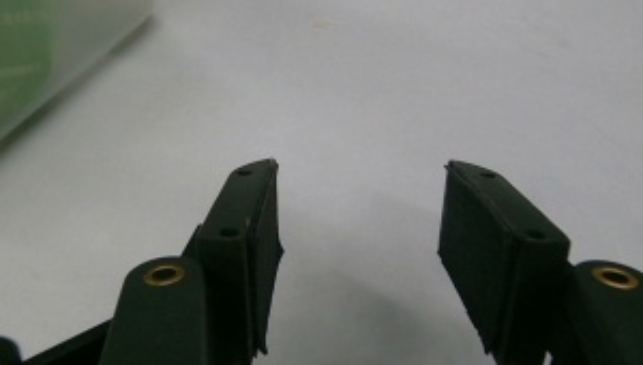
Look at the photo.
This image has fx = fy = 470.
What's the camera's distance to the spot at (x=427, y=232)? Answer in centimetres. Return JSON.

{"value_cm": 13.5}

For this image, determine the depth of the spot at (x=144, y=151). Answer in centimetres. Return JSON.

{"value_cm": 14.9}

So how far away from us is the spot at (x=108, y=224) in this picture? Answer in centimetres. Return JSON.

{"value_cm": 13.1}

